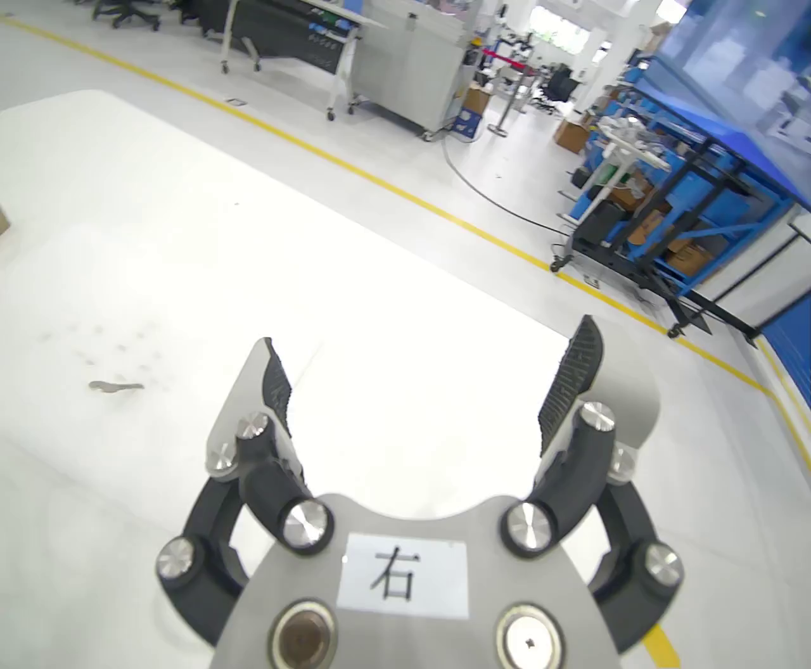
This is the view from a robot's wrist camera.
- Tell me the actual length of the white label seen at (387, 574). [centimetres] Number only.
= 2.1
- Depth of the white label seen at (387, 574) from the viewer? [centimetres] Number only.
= 4.8
